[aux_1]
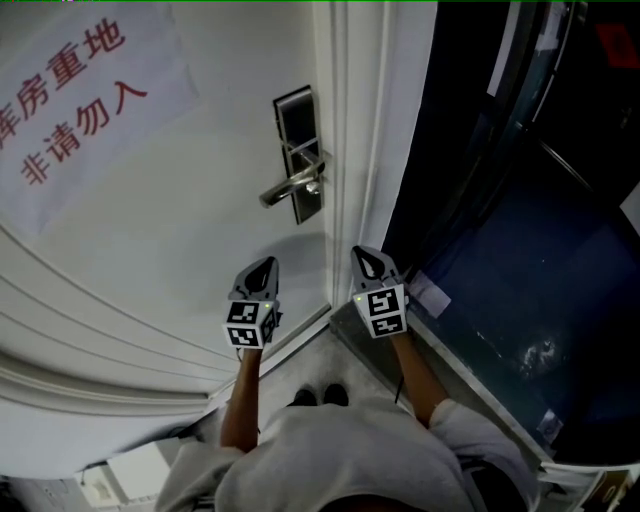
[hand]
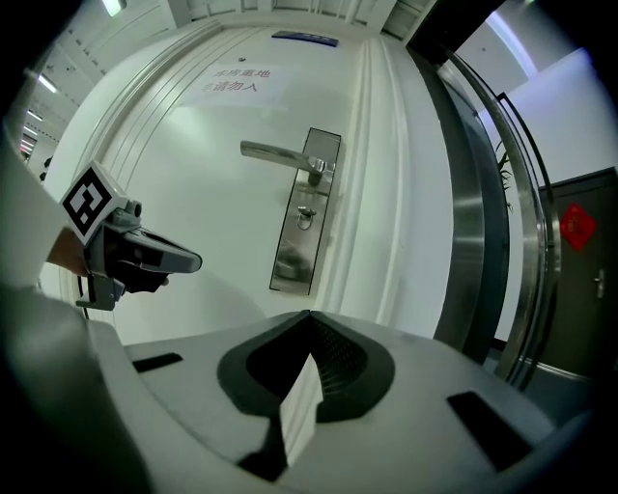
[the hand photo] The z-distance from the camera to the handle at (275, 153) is 18.8 cm.
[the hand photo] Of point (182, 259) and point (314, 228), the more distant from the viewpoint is point (314, 228).
